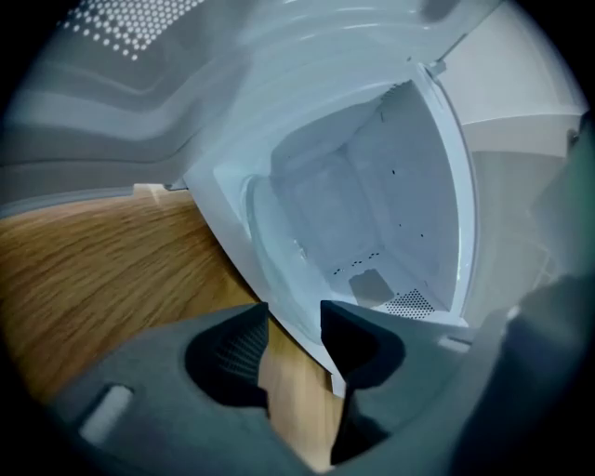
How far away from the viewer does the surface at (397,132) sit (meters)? About 0.119 m.
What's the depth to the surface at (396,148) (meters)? About 0.141 m.
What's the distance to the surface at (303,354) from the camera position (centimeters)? About 15.8 cm.
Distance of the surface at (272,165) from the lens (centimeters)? About 20.7 cm.
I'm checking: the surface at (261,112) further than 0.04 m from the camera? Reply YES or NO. YES.
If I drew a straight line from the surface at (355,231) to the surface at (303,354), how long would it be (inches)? About 11.7 in.
